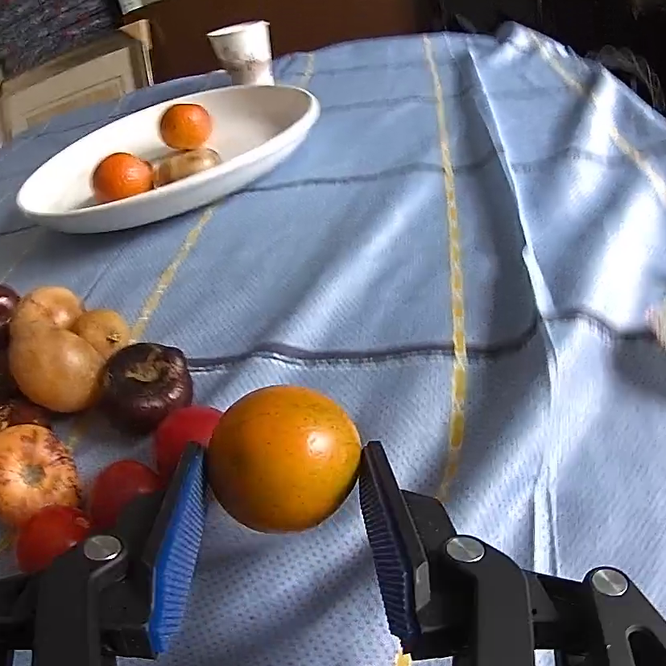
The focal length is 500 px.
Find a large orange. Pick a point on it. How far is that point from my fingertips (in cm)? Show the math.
Where the fingertips would meet: at (290, 467), depth ≈ 12.9 cm
Large orange: at (284, 448), depth ≈ 10.9 cm
Forward = object depth − fingertip depth = 10.9 − 12.9 = -2.0 cm
Right of the fingertips ≈ -0.1 cm
Down from the fingertips ≈ -1.0 cm
Distance = √(forward² + right² + down²) = √((-2.0)² + (-0.1)² + (-1.0)²) = 2.2 cm
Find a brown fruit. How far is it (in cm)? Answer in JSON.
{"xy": [56, 367], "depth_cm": 18.7}
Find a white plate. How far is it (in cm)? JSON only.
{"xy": [258, 124], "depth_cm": 42.4}
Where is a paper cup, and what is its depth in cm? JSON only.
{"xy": [244, 51], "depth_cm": 53.9}
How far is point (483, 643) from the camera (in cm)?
5.2
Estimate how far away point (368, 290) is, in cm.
22.9
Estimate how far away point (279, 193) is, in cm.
32.5
